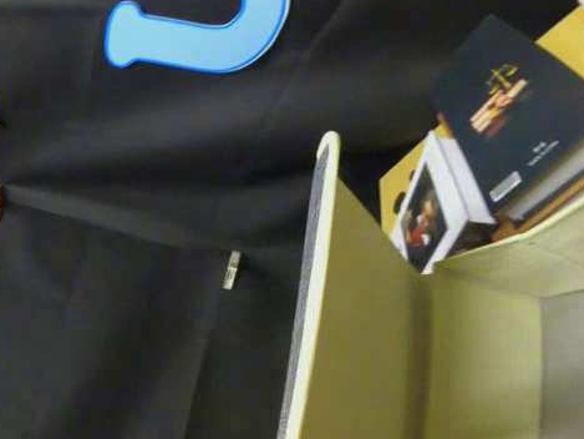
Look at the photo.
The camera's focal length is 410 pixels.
greater camera distance (pixel (112,87), pixel (547,211)) - pixel (112,87)
depth at pixel (523,157) - 0.334 metres
depth reading for pixel (255,267) - 1.089 metres
